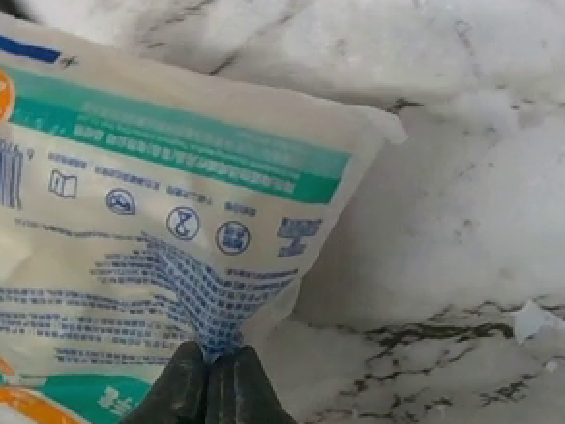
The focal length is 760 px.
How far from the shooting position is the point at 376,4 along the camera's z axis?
0.524 ft

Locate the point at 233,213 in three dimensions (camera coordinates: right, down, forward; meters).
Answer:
(-0.008, 0.000, 0.123)

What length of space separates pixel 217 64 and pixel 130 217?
0.058 metres

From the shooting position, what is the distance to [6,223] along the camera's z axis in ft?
0.443

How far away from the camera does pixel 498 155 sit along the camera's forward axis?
0.511 ft

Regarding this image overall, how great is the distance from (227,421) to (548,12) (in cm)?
10.1

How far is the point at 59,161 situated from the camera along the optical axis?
127 millimetres

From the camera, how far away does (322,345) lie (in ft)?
0.571

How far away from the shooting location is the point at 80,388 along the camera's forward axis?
0.154 metres

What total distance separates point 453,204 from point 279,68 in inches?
1.86

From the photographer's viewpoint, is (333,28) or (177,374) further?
(333,28)

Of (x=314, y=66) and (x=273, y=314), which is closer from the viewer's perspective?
(x=273, y=314)

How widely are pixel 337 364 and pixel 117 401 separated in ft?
0.167

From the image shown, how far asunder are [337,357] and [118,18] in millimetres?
93

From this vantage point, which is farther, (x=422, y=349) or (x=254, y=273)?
(x=422, y=349)

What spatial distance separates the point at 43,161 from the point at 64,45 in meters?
0.020

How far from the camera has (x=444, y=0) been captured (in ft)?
0.509

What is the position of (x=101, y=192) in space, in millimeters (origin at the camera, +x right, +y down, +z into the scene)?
(-30, -3, 127)

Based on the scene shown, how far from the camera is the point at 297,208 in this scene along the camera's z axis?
0.123 m

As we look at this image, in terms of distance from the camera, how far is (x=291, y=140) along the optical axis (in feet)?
0.394

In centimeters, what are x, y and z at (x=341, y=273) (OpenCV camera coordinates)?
(1.3, 1.4, 17.0)
